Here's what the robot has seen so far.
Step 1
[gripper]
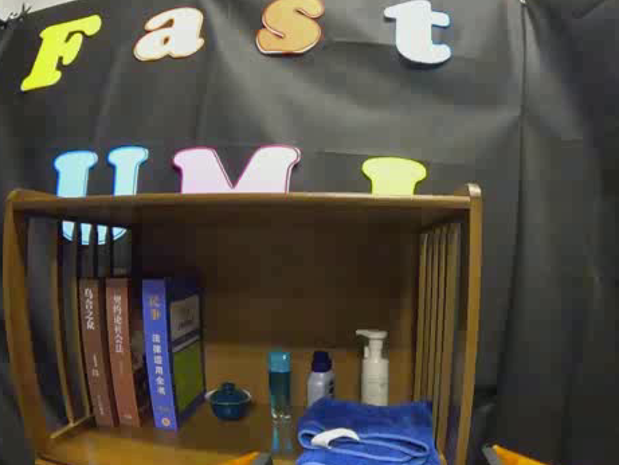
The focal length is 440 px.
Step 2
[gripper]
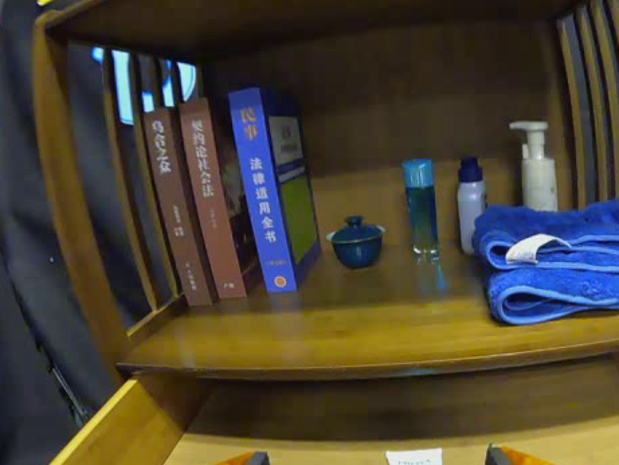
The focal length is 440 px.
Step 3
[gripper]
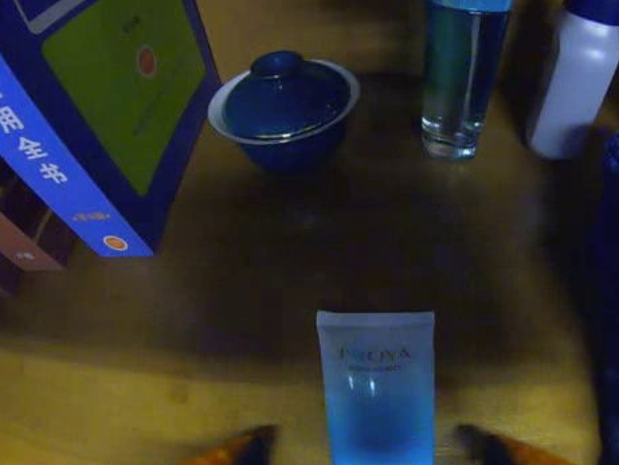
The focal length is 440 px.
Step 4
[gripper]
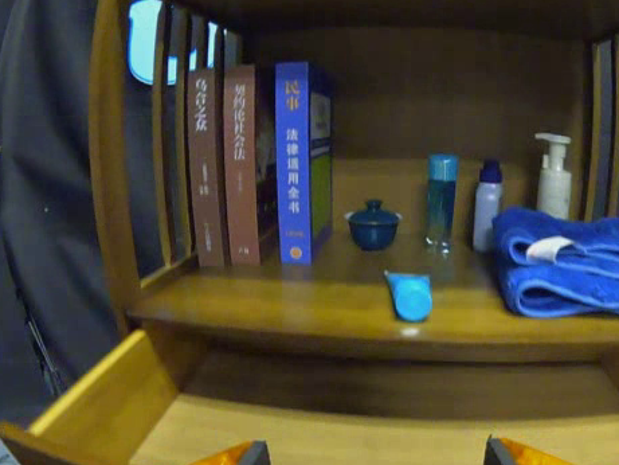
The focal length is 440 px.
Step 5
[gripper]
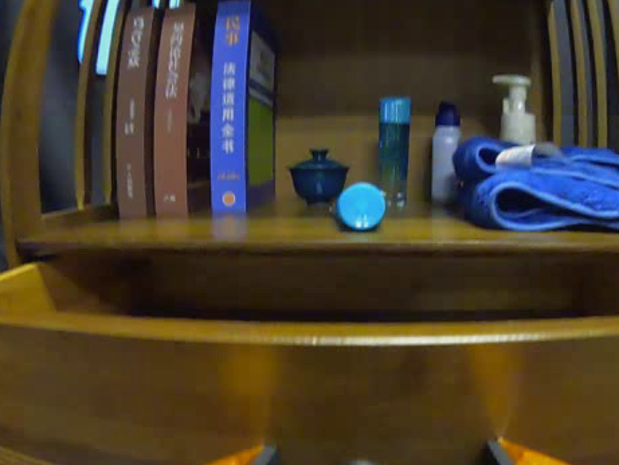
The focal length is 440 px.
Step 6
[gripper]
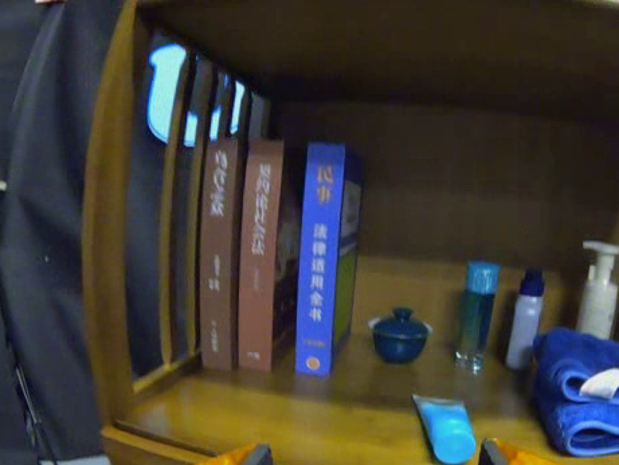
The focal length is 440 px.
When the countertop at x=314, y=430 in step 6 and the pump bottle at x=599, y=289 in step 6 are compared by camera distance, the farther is the pump bottle.
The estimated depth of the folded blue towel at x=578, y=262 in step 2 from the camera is 12.5 inches.
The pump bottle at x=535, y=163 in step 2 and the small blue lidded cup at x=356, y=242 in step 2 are 10.1 inches apart.
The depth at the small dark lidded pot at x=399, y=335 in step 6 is 18.9 inches.
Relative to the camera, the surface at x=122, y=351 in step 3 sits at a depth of 7.8 inches.
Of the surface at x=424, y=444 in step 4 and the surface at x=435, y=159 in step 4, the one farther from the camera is the surface at x=435, y=159 in step 4.
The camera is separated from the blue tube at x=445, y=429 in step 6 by 11.3 inches.
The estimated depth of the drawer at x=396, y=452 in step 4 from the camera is 13.0 inches.
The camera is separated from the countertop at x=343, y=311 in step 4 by 15.3 inches.
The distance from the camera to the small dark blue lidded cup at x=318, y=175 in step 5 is 19.8 inches.
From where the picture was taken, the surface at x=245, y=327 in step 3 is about 7.7 inches away.
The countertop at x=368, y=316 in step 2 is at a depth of 16.2 inches.
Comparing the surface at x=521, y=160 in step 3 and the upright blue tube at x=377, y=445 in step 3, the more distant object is the surface at x=521, y=160 in step 3.
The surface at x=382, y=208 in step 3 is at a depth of 8.9 inches.
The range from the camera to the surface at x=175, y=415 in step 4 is 15.6 inches.
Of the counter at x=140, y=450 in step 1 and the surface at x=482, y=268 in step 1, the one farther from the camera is the surface at x=482, y=268 in step 1.
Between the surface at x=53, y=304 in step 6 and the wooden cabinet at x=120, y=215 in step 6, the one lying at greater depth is the surface at x=53, y=304 in step 6.
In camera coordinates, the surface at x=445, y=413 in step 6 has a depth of 12.8 inches.
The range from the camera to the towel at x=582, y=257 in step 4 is 13.7 inches.
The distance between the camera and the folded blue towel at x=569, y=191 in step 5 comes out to 11.2 inches.
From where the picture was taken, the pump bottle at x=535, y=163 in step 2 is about 19.5 inches away.
